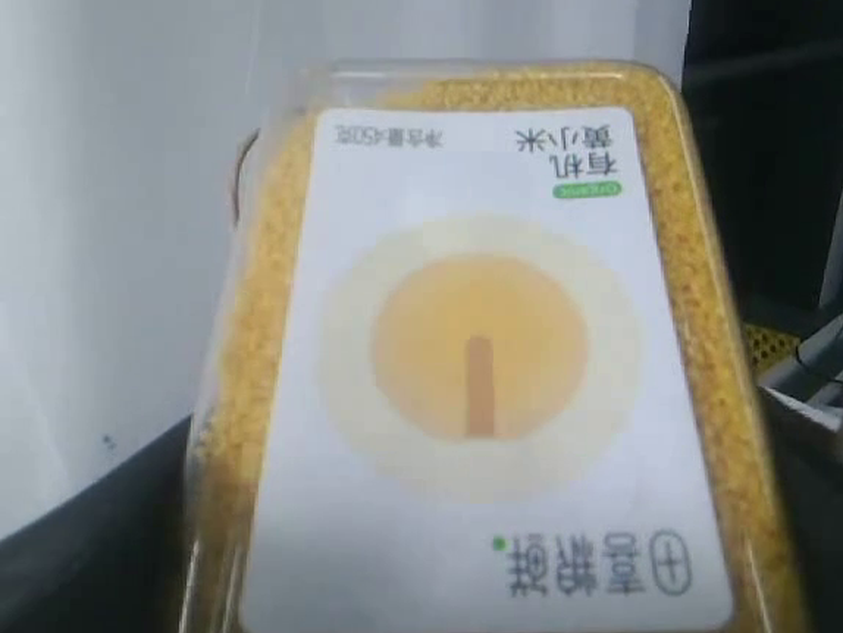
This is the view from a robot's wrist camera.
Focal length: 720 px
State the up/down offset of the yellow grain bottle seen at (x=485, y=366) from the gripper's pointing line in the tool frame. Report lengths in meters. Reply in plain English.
Viewed through the wrist-mounted camera, the yellow grain bottle seen at (x=485, y=366) is displaced vertically from the gripper's boresight by 0.027 m up.

